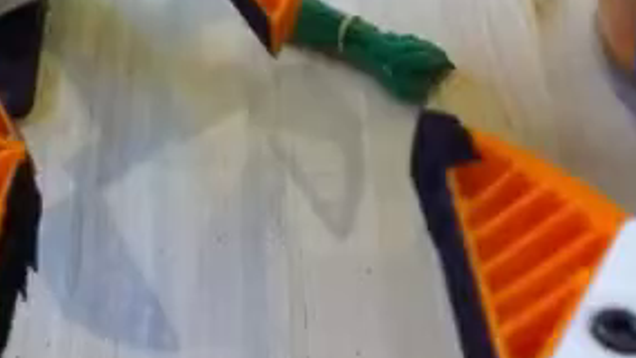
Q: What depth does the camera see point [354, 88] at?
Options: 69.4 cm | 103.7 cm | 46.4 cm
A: 46.4 cm
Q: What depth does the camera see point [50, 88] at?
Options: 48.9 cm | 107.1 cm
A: 48.9 cm
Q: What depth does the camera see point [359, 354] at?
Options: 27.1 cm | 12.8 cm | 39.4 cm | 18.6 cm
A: 39.4 cm
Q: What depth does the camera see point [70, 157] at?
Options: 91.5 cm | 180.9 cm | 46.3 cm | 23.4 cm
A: 46.3 cm
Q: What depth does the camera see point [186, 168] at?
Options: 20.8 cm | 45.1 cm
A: 45.1 cm
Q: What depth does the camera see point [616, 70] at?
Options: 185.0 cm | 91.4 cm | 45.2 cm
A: 45.2 cm
